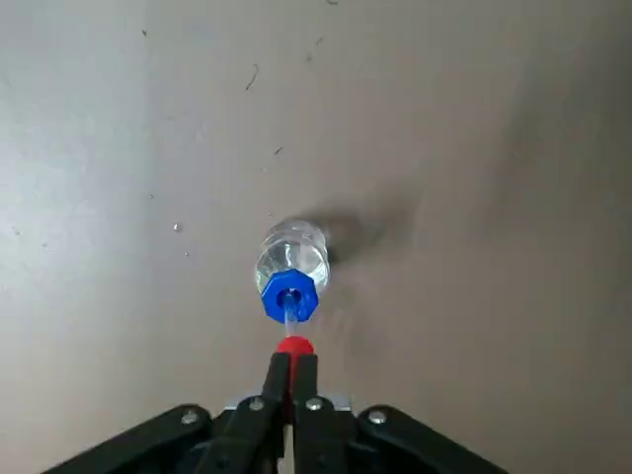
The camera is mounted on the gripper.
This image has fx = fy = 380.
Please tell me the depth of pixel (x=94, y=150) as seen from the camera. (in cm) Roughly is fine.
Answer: 31 cm
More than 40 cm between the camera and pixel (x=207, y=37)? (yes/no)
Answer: no
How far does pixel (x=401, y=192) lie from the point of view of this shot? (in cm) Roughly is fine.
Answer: 33 cm
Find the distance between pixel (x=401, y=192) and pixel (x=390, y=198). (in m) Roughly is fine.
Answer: 0.01 m
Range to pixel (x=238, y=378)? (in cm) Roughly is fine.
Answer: 39 cm
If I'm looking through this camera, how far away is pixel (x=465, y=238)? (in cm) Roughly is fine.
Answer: 35 cm
